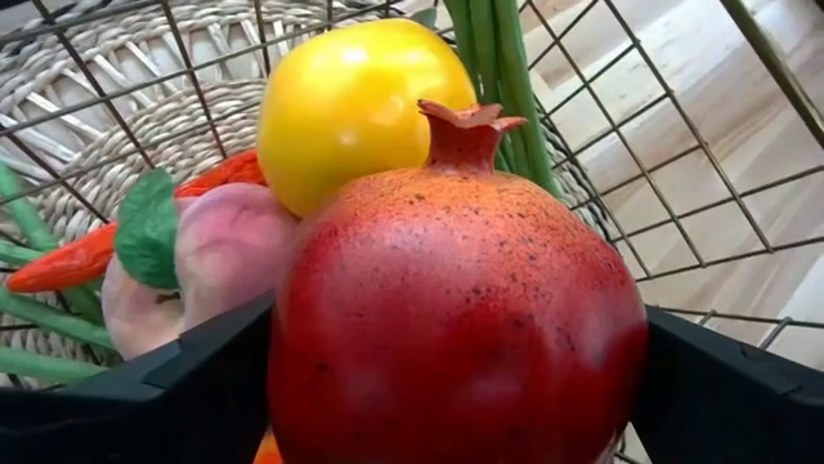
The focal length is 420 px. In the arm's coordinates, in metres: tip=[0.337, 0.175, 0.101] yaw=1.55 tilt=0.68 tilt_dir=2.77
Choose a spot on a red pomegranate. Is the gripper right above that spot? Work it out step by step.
Red pomegranate: pixel (449, 309)
Where the gripper would land: (453, 308)
Error right in the image ≈ -0.016 m
Error up in the image ≈ -0.005 m
Image right, in the arm's axes = (cos(yaw), sin(yaw)) = (cos(1.55), sin(1.55)) = (0.021, 1.000)
Image up, in the arm's axes = (-sin(yaw), cos(yaw)) = (-1.000, 0.021)
Move = error right · image right + error up · image up = -0.016 · (0.021, 1.000) + (-0.005) · (-1.000, 0.021) = (0.005, -0.016) m
Target = tip + move = (0.337, 0.175) + (0.005, -0.016) = (0.342, 0.159) m
Distance to move = √(0.005² + (-0.016)²) = 0.017 m
Lined up (within 0.02 m)? 0.017 < 0.02, so yes
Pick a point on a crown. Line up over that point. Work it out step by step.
Crown: pixel (465, 129)
Where the gripper would land: (453, 308)
Error right in the image ≈ -0.009 m, after correcting for the viewing angle (in raw pixels, the point is right of the landing spot)
Error up in the image ≈ 0.033 m
Image right, in the arm's axes = (cos(yaw), sin(yaw)) = (cos(1.55), sin(1.55)) = (0.021, 1.000)
Image up, in the arm's axes = (-sin(yaw), cos(yaw)) = (-1.000, 0.021)
Move = error right · image right + error up · image up = -0.009 · (0.021, 1.000) + 0.033 · (-1.000, 0.021) = (-0.033, -0.008) m
Target = tip + move = (0.337, 0.175) + (-0.033, -0.008) = (0.304, 0.167) m
Distance to move = √((-0.033)² + (-0.008)²) = 0.034 m
Lined up before moving (within 0.02 m)? 0.034 ≥ 0.02, so no
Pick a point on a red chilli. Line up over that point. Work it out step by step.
Red chilli: pixel (77, 258)
Where the gripper would land: (453, 308)
Error right in the image ≈ -0.124 m
Error up in the image ≈ 0.023 m
Image right, in the arm's axes = (cos(yaw), sin(yaw)) = (cos(1.55), sin(1.55)) = (0.021, 1.000)
Image up, in the arm's axes = (-sin(yaw), cos(yaw)) = (-1.000, 0.021)
Move = error right · image right + error up · image up = -0.124 · (0.021, 1.000) + 0.023 · (-1.000, 0.021) = (-0.026, -0.124) m
Target = tip + move = (0.337, 0.175) + (-0.026, -0.124) = (0.311, 0.051) m
Distance to move = √((-0.026)² + (-0.124)²) = 0.127 m
Lined up before moving (within 0.02 m)? 0.127 ≥ 0.02, so no
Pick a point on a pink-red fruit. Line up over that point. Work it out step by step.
Pink-red fruit: pixel (232, 251)
Where the gripper would land: (453, 308)
Error right in the image ≈ -0.059 m
Error up in the image ≈ 0.018 m
Image right, in the arm's axes = (cos(yaw), sin(yaw)) = (cos(1.55), sin(1.55)) = (0.021, 1.000)
Image up, in the arm's axes = (-sin(yaw), cos(yaw)) = (-1.000, 0.021)
Move = error right · image right + error up · image up = -0.059 · (0.021, 1.000) + 0.018 · (-1.000, 0.021) = (-0.019, -0.059) m
Target = tip + move = (0.337, 0.175) + (-0.019, -0.059) = (0.318, 0.116) m
Distance to move = √((-0.019)² + (-0.059)²) = 0.062 m
Lined up before moving (within 0.02 m)? 0.062 ≥ 0.02, so no
